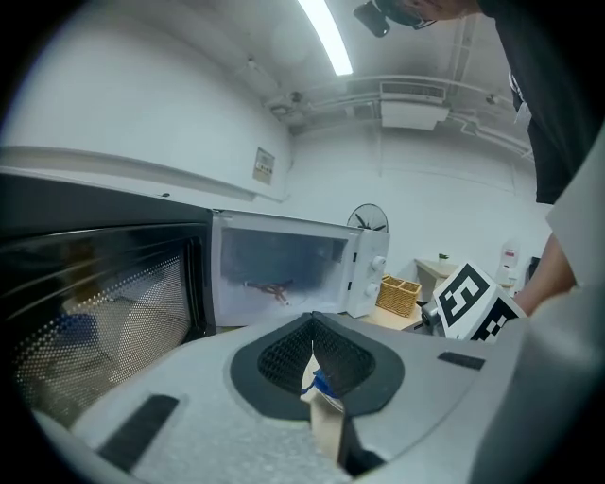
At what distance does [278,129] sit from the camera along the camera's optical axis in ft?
7.490

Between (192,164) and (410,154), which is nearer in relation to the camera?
(192,164)

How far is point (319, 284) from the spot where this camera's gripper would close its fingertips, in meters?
0.343

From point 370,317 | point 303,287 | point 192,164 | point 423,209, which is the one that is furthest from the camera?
point 423,209

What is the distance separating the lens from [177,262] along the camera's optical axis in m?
0.137

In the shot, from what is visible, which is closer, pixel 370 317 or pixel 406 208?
pixel 370 317

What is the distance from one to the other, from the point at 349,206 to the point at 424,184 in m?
1.278

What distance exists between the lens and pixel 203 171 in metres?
1.411

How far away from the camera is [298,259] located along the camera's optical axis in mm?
505

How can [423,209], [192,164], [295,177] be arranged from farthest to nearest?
1. [295,177]
2. [423,209]
3. [192,164]

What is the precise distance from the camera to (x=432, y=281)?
173.9 centimetres

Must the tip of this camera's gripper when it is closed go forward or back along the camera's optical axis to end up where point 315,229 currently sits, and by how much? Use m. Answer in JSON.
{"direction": "forward", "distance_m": 0.190}

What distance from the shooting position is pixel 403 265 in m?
1.957

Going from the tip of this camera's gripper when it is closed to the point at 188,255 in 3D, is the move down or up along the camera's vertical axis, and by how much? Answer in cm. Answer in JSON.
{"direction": "up", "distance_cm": 3.6}

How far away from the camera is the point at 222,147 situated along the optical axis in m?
1.527

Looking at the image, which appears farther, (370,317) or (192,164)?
(192,164)

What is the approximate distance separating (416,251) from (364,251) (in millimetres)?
2140

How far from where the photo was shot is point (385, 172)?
6.646ft

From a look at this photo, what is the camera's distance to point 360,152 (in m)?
2.177

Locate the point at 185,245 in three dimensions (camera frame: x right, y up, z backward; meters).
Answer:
(-0.162, -0.003, -0.157)

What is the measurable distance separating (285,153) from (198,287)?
10.100 ft

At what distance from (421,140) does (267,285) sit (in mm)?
3006

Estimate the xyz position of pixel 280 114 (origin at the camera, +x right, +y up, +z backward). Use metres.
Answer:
(-0.510, 2.406, -2.128)

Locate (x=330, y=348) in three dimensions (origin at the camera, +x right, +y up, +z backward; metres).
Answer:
(0.015, -0.069, -0.081)

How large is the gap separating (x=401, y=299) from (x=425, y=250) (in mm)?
2025

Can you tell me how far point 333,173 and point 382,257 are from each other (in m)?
2.466

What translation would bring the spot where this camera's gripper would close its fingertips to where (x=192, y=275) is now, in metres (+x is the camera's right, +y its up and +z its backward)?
(-0.175, 0.006, -0.063)
